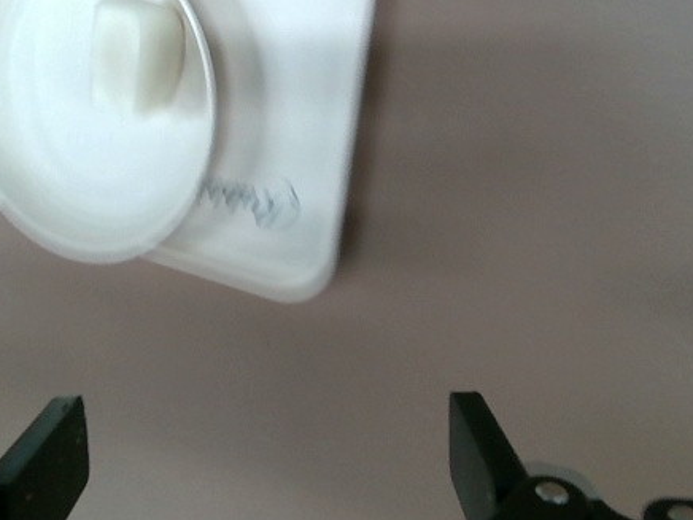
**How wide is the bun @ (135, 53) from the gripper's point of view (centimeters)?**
Maybe 5.5 centimeters.

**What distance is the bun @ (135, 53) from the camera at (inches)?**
Around 13.8 inches.

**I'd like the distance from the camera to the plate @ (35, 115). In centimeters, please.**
Somewhere near 40.8 centimeters.

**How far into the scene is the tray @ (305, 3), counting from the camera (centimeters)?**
Its depth is about 31.8 centimeters.

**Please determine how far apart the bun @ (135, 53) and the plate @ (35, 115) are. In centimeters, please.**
It comes to 10.6 centimeters.

